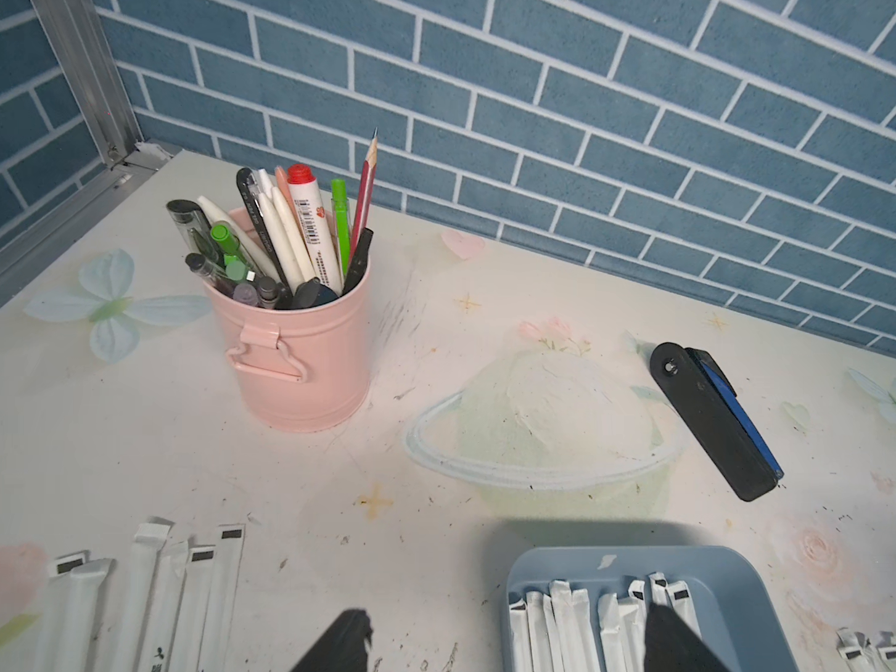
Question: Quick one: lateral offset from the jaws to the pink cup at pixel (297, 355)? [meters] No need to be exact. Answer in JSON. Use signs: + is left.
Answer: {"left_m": 0.12}

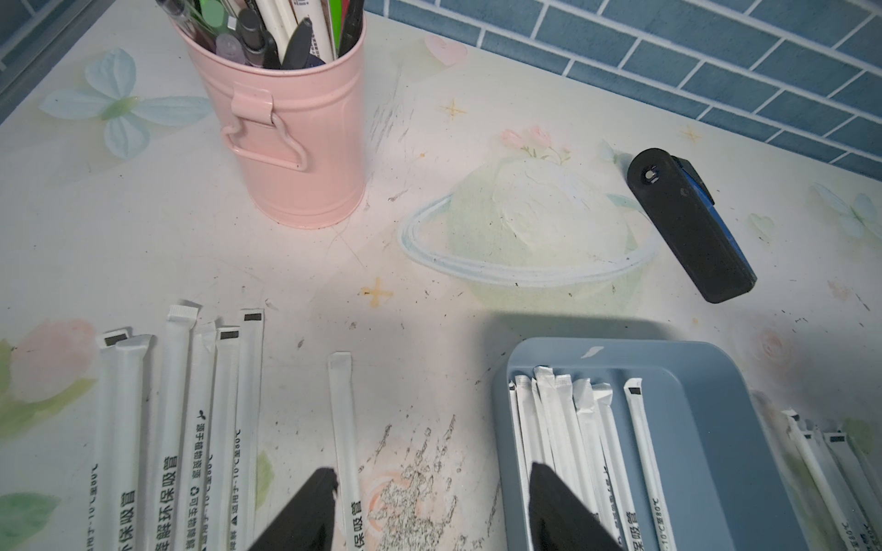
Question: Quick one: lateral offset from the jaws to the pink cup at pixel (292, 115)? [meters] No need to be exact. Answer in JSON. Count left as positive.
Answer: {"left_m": 0.07}

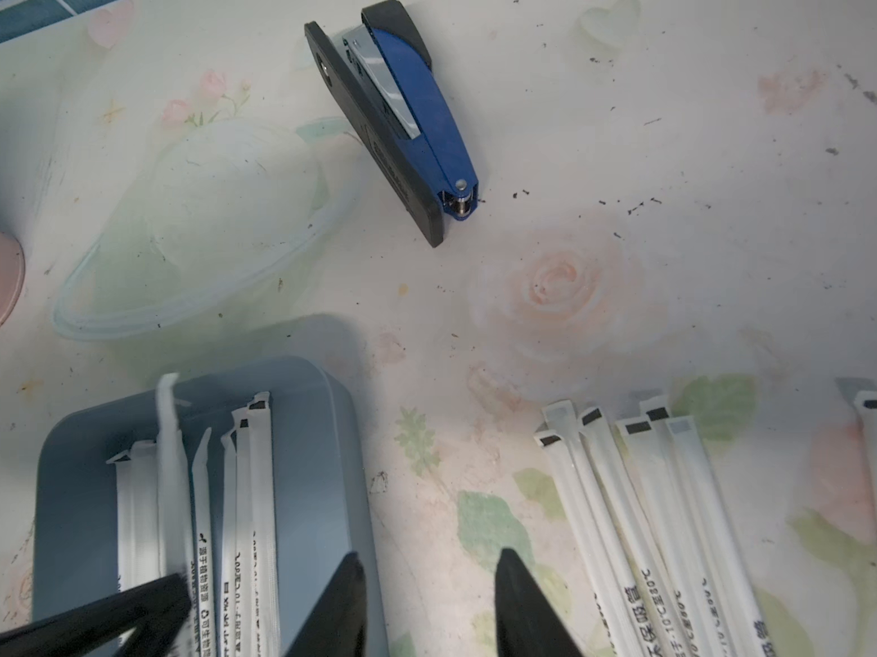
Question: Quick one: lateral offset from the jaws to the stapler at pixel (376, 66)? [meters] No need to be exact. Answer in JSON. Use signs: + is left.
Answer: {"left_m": 0.03}

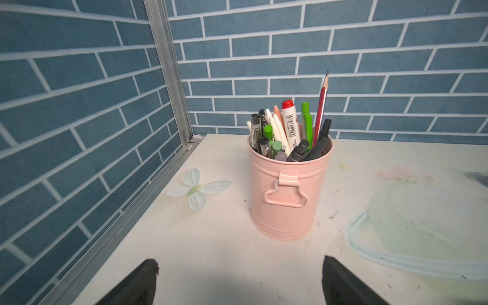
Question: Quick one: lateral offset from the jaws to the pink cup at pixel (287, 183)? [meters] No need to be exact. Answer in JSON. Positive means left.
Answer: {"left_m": -0.05}

